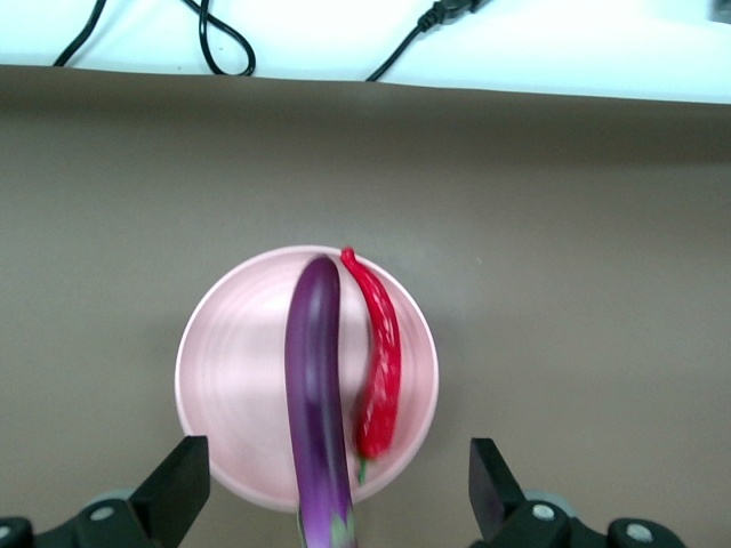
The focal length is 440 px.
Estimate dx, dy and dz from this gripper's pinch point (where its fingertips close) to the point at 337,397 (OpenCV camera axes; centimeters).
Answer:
(-1.3, 2.6, 16.3)

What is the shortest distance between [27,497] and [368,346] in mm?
288

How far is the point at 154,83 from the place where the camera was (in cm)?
36.0

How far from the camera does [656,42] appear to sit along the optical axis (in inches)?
15.54

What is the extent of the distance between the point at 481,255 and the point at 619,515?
0.254 meters

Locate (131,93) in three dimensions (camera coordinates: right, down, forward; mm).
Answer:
(-194, -152, 359)

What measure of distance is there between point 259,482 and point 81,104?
0.334 metres

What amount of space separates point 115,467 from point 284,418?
0.453 ft

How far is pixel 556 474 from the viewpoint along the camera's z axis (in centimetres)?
37.4

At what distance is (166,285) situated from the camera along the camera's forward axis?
0.355 m

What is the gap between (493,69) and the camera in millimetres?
385

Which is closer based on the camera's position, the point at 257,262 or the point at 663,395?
the point at 257,262

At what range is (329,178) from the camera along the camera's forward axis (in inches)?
14.53

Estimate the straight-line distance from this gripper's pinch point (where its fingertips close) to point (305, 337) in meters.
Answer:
0.165

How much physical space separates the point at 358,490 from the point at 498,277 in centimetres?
20.5

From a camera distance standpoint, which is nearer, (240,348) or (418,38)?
(240,348)

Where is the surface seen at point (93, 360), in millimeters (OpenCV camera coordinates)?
(-219, 64, 348)

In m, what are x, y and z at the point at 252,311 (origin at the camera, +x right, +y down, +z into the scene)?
(-0.093, 0.026, 0.353)

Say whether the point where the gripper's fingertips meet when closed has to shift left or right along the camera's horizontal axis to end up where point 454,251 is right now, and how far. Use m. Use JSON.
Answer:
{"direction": "right", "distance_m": 0.082}

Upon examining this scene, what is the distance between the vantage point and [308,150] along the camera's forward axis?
0.368 m

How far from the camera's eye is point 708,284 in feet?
1.282

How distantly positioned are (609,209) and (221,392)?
1.189 ft

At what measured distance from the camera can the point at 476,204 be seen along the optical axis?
0.378 m

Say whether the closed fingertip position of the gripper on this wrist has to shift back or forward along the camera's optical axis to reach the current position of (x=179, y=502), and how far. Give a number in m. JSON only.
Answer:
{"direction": "back", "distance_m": 0.037}

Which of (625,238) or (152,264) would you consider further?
(625,238)
